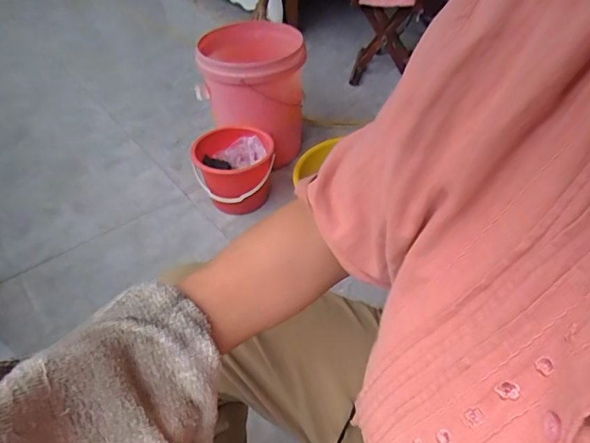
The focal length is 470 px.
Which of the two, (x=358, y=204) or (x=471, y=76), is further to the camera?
(x=358, y=204)

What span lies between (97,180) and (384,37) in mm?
1308

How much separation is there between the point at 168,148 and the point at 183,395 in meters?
1.52

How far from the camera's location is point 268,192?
4.858 ft

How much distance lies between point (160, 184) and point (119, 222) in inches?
7.29

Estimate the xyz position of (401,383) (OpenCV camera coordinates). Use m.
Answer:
(0.063, 0.096, 0.280)

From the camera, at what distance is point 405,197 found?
0.854 feet

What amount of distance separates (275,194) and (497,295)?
129.8 cm

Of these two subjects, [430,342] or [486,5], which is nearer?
[486,5]

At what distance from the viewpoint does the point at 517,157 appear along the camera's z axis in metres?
0.22

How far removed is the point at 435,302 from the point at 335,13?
7.591 feet

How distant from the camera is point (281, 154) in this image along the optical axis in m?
1.57

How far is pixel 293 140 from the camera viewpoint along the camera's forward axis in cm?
157.4

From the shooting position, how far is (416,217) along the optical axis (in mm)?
263

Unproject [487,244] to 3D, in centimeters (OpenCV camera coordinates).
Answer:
(9.4, 1.1, 23.2)

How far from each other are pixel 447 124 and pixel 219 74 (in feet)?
3.77

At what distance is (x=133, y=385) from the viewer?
0.29m

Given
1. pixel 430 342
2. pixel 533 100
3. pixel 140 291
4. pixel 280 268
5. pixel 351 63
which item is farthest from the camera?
pixel 351 63

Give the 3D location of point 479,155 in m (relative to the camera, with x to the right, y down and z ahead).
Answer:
(0.085, -0.030, 0.216)

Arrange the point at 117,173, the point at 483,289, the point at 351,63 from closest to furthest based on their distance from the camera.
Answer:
the point at 483,289, the point at 117,173, the point at 351,63

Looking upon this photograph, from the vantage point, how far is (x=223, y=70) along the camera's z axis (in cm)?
130.0

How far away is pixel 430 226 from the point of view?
0.841 ft

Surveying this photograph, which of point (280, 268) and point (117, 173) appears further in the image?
point (117, 173)
